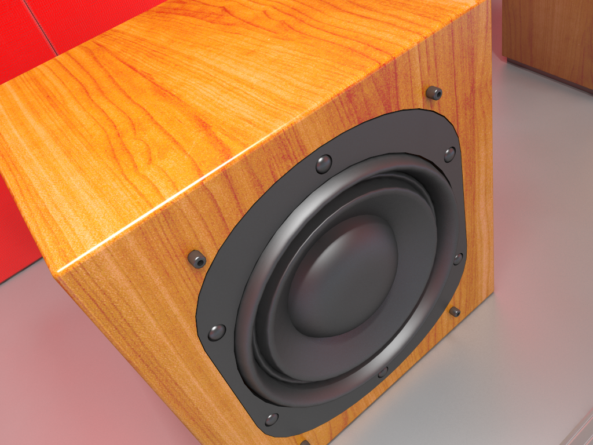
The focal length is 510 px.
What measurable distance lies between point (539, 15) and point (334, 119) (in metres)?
0.69

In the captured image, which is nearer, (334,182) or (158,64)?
(334,182)

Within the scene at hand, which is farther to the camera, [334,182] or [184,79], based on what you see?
[184,79]

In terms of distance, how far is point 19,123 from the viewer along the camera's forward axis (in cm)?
44

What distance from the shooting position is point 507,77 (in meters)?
0.94

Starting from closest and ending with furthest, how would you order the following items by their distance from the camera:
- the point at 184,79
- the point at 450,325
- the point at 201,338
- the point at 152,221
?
the point at 152,221, the point at 201,338, the point at 184,79, the point at 450,325

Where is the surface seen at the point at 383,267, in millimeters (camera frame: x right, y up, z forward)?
(75, -39, 447)

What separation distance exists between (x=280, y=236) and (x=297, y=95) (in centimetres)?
10

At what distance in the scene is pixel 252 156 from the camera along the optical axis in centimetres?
32

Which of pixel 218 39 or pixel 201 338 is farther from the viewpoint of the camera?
pixel 218 39

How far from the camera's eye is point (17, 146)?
1.33 feet

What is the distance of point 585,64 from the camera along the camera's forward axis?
0.81 m

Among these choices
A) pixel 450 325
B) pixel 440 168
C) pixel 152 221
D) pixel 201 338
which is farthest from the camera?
pixel 450 325

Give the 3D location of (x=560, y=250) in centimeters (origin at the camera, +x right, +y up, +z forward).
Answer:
(33, -3, 64)

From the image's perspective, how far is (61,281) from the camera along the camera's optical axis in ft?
0.91

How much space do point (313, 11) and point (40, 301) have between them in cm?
65

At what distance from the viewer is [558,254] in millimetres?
633

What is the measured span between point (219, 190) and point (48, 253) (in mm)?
103

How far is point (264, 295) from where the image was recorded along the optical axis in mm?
387

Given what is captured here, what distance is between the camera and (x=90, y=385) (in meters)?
0.68

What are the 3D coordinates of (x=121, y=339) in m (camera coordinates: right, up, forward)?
(-0.11, -0.07, 0.32)

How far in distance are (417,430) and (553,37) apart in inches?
26.7

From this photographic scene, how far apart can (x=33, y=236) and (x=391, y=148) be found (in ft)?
0.83
